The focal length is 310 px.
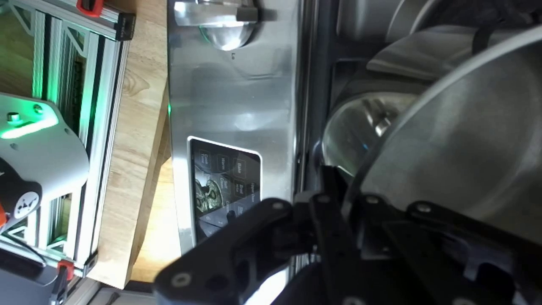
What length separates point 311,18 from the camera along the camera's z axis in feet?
0.740

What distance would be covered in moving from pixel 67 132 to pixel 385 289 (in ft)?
1.736

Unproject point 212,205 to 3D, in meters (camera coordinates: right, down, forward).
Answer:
(-0.066, 0.056, 0.335)

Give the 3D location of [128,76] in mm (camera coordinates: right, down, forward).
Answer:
(-222, -118, 477)

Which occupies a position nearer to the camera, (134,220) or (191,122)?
(191,122)

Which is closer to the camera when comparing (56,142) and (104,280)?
(56,142)

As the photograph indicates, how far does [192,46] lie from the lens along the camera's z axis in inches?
10.63

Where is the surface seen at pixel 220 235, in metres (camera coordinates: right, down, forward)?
(-0.018, 0.027, 0.103)

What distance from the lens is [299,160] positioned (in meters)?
0.272

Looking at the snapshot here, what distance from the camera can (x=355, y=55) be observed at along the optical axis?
22.0cm

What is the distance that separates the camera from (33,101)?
1.508ft

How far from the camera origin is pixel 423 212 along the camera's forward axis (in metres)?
0.117

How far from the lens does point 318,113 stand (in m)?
0.248

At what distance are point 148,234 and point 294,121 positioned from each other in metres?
1.519

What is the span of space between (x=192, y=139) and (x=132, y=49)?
0.795ft

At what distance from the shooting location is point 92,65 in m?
0.451

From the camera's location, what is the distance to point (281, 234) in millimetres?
116

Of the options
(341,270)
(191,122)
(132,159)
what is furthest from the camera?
(132,159)

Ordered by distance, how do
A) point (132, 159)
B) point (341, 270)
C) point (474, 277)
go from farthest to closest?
point (132, 159)
point (474, 277)
point (341, 270)

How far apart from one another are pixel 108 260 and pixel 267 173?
51.3 centimetres

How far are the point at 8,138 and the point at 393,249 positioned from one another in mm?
491

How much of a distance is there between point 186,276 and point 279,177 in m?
0.197

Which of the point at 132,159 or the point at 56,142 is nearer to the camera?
the point at 56,142
